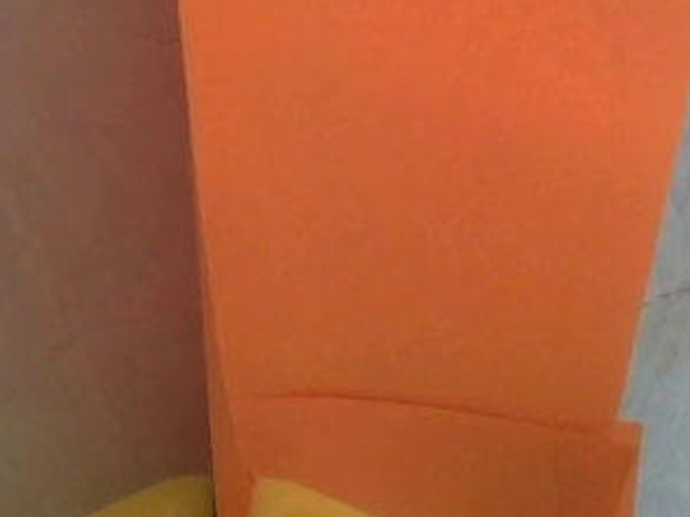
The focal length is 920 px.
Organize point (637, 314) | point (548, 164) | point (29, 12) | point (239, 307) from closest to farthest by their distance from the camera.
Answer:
point (29, 12), point (239, 307), point (548, 164), point (637, 314)

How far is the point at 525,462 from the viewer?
0.468 ft

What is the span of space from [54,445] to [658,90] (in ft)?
0.366

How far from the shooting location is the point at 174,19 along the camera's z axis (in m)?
0.092

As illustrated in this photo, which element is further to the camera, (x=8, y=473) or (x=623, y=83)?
(x=623, y=83)

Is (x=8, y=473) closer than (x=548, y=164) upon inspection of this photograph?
Yes

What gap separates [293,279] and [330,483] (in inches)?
1.07

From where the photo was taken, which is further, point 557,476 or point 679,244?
point 679,244

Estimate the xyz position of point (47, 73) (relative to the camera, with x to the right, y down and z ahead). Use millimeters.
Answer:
(-28, -17, 83)

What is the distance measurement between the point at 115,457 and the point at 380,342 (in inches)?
1.47

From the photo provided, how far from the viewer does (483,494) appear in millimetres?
136

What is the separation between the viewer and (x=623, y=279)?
6.14 inches

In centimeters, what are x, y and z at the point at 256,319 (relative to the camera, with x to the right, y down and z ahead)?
(-1.0, 0.7, 10.3)

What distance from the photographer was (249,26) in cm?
9.6

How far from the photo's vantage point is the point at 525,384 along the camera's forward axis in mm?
140

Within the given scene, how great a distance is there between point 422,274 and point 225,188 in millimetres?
33

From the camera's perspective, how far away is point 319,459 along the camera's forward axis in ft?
0.372

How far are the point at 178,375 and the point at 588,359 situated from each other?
7.7 cm

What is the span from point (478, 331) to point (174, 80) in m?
0.058

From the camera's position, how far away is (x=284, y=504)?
0.084 meters

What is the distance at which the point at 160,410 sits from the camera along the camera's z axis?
0.098m

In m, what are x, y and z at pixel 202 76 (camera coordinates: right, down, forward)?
(-0.015, -0.019, 0.093)

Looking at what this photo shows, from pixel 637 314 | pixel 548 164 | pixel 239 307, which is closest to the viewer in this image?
pixel 239 307
